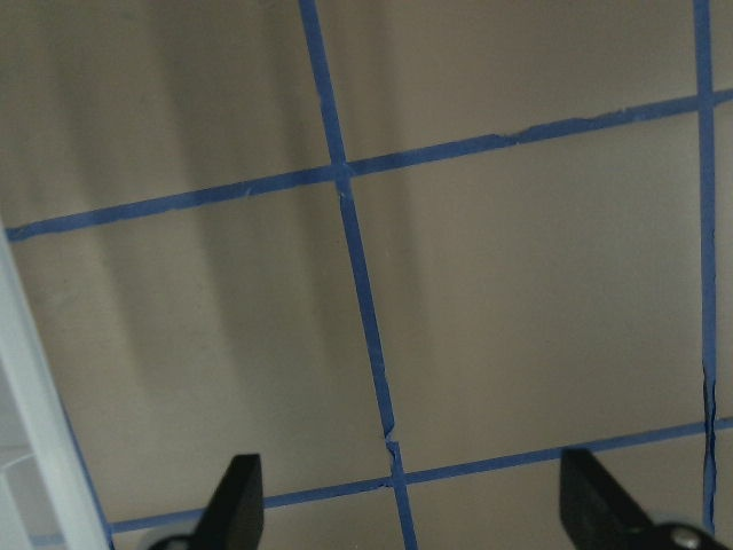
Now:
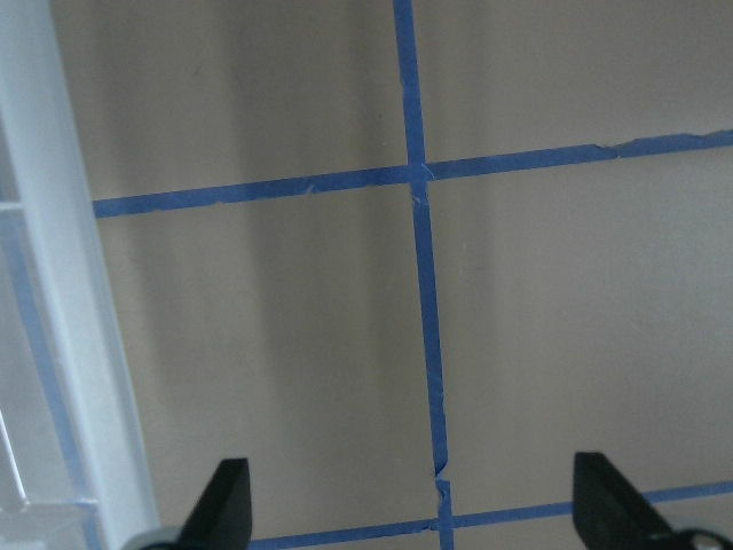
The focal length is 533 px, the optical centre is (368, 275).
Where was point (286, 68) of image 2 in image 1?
[217, 89]
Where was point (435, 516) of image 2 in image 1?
[389, 474]
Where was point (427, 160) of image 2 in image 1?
[348, 160]
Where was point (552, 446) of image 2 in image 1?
[488, 406]
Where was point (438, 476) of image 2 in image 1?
[387, 438]
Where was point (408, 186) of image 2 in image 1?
[333, 183]
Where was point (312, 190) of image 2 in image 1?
[250, 193]
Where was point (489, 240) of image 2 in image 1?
[410, 225]
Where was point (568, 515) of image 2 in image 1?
[510, 468]
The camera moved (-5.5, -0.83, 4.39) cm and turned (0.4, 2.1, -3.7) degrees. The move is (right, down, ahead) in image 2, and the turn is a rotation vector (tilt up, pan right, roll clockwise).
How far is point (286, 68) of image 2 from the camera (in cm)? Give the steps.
Same point in image 1: (217, 89)
Lens distortion: small
Without the rotation = (217, 89) rotated by (-0.4, -2.1, 3.7) degrees = (208, 81)
Shift in x = 208 − 286 = -78 px
Pixels from centre = 208 − 368 = -160 px
Depth = (focal length × move right − pixels from centre × move ahead) ÷ shift = (533 × (-5.5) − (-160) × 4.39) ÷ (-78) = (-2931.5 − (-702.4)) ÷ (-78) = -2229.1 ÷ (-78) = 28.6 cm
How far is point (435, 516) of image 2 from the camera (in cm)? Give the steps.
Same point in image 1: (389, 474)
Lens distortion: small
Without the rotation = (389, 474) rotated by (-0.4, -2.1, 3.7) degrees = (356, 478)
Shift in x = 356 − 435 = -79 px
Pixels from centre = 356 − 368 = -12 px
Depth = (focal length × move right − pixels from centre × move ahead) ÷ shift = (533 × (-5.5) − (-12) × 4.39) ÷ (-79) = (-2931.5 − (-52.68)) ÷ (-79) = -2878.82 ÷ (-79) = 36.4 cm
